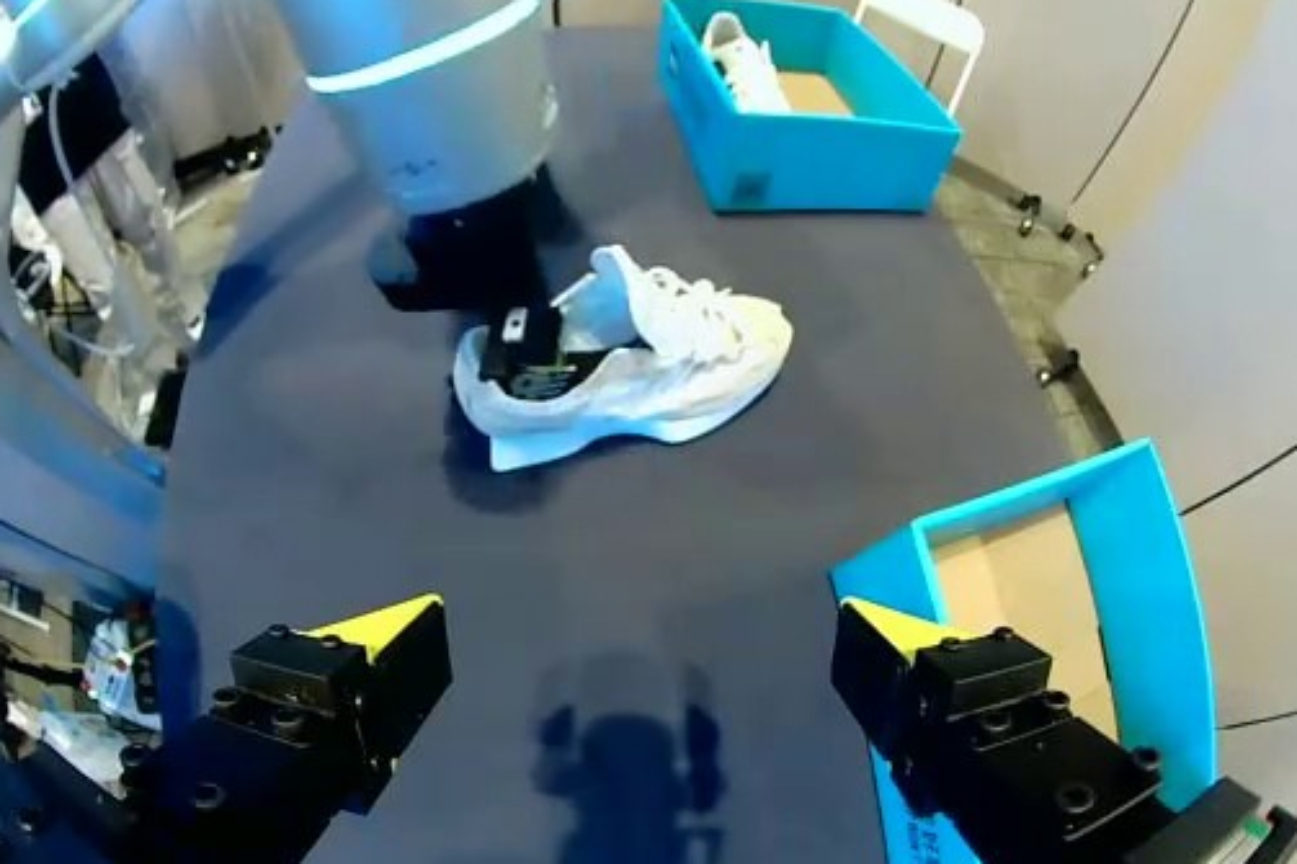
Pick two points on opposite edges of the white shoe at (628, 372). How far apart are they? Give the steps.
Real span ≈ 14.8 cm
Edges: (580, 279), (663, 439)
Apparent span = sqrt((663 - 580)^2 + (439 - 279)^2) = 180 px
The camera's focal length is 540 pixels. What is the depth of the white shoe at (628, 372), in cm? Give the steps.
Distance = focal length * real span / apparent span = 540 * 14.8 / 180 = 44.4 cm
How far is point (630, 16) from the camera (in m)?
1.554
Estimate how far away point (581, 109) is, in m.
0.689
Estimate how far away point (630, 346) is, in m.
0.425
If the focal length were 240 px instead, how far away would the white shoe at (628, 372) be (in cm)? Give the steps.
Distance = focal length * real span / apparent span = 240 * 14.8 / 180 = 19.7 cm
